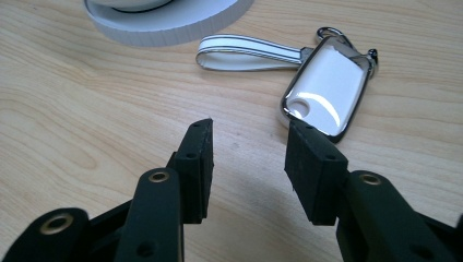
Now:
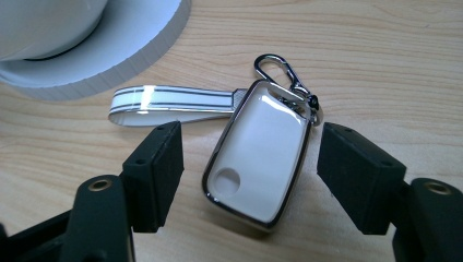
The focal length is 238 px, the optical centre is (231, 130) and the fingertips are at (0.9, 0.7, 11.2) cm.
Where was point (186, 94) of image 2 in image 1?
[264, 45]
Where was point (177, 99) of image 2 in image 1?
[258, 48]
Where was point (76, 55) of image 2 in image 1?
[163, 12]
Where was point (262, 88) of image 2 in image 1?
[329, 45]
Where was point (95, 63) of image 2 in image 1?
[181, 19]
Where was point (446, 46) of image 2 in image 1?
out of view
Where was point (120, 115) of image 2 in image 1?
[205, 56]
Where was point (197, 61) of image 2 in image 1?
[264, 28]
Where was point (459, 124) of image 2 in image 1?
out of view
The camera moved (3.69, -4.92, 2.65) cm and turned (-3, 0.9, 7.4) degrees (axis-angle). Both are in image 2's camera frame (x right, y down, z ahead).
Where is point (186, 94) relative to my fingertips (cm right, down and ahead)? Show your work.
In image 1: (264, 45)
Lens distortion: small
Corrected for the turn = (264, 45) rotated by (3, -0.9, -7.4) degrees = (249, 27)
Disparity in y = 27 - 94 = -67 px
Pixels from centre = 27 - 130 = -103 px
Depth = (focal length * move down - pixels from centre * move ahead) / disparity = (238 * (-4.92) - (-103) * 2.65) / (-67) = (-1170.96 - (-272.95)) / (-67) = -898.01 / (-67) = 13.4 cm
Right of the camera = (x - centre x) * depth / focal length = (186 - 231) * 13.4 / 238 = -2.5 cm
Down from the camera = (y - centre y) * depth / focal length = (94 - 130) * 13.4 / 238 = -2.0 cm
From the fingertips = (right, down, depth) - fingertips = (-2.5, -2.0, 13.4) - (0.9, 0.7, 11.2) = (-3.4, -2.7, 2.2) cm
Between the fingers? no
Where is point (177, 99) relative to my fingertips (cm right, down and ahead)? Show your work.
In image 1: (258, 48)
Lens distortion: small
Corrected for the turn = (258, 48) rotated by (3, -0.9, -7.4) degrees = (243, 31)
Disparity in y = 31 - 99 = -68 px
Pixels from centre = 31 - 130 = -99 px
Depth = (focal length * move down - pixels from centre * move ahead) / disparity = (238 * (-4.92) - (-99) * 2.65) / (-68) = (-1170.96 - (-262.35)) / (-68) = -908.61 / (-68) = 13.4 cm
Right of the camera = (x - centre x) * depth / focal length = (177 - 231) * 13.4 / 238 = -3.0 cm
Down from the camera = (y - centre y) * depth / focal length = (99 - 130) * 13.4 / 238 = -1.7 cm
From the fingertips = (right, down, depth) - fingertips = (-3.0, -1.7, 13.4) - (0.9, 0.7, 11.2) = (-3.9, -2.4, 2.2) cm
Between the fingers? no
